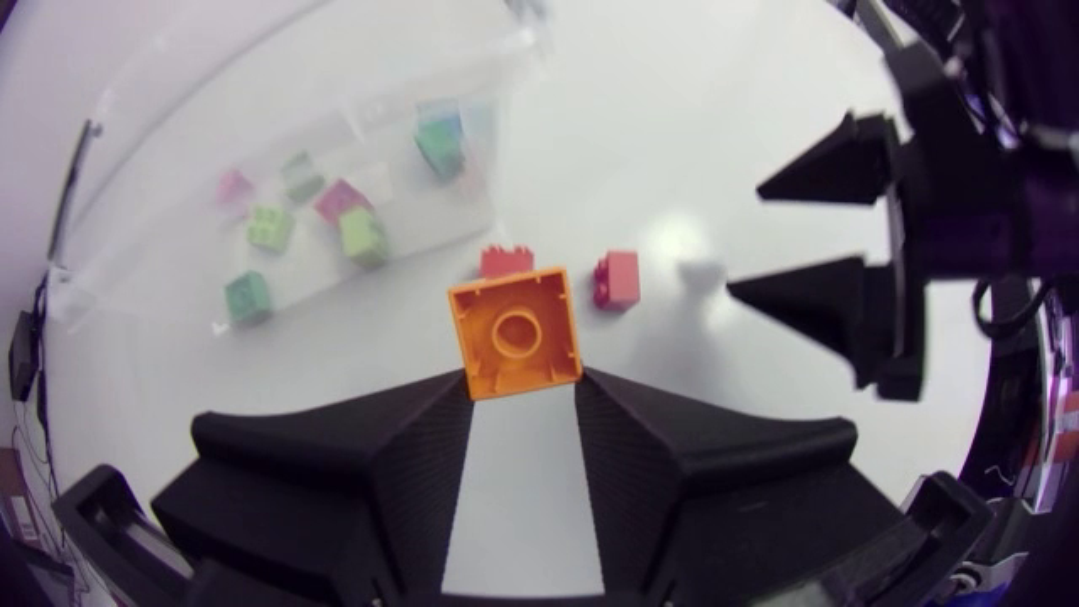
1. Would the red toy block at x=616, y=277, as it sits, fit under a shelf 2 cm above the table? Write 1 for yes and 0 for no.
0
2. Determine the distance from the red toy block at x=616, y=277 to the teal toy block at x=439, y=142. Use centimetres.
Approx. 13.0 cm
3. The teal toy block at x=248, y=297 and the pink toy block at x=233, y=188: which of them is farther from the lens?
The teal toy block
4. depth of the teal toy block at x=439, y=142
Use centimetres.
Approx. 14.5 cm
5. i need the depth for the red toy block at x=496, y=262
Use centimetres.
Approx. 22.7 cm
